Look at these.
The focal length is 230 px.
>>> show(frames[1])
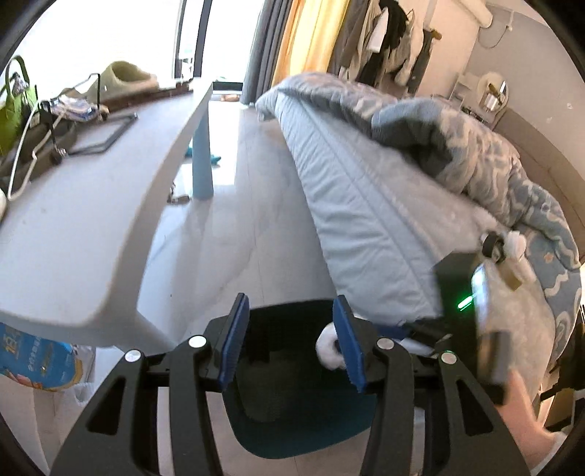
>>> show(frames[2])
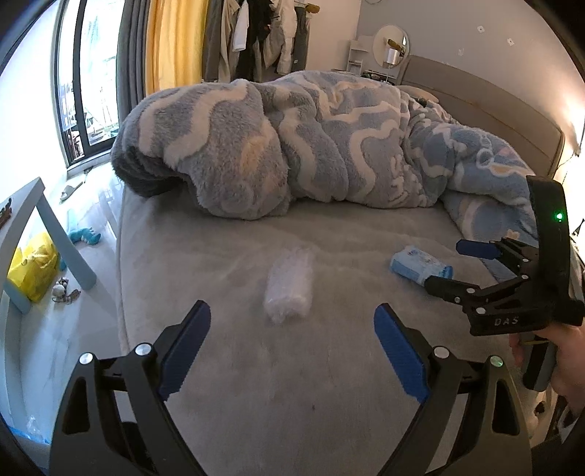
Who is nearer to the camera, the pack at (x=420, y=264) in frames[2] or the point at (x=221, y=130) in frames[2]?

the point at (x=221, y=130) in frames[2]

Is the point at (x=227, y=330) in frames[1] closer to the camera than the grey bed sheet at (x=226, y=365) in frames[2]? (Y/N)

Y

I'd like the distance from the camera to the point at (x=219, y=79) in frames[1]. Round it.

167 cm

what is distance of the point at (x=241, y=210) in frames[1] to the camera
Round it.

83 cm

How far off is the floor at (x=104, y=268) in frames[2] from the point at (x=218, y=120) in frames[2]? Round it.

86 cm

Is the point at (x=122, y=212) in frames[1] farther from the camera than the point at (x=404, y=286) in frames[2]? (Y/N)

N

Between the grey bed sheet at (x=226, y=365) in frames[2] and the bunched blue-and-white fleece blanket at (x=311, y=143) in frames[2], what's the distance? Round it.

23 cm

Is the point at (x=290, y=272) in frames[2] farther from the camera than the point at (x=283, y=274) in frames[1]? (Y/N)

N

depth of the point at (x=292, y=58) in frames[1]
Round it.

132 cm

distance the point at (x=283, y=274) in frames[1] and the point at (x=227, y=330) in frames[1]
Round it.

60 cm

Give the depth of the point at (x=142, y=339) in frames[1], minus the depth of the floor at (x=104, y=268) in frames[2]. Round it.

-48 cm

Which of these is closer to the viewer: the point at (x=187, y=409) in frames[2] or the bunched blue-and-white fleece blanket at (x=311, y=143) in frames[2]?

the point at (x=187, y=409) in frames[2]

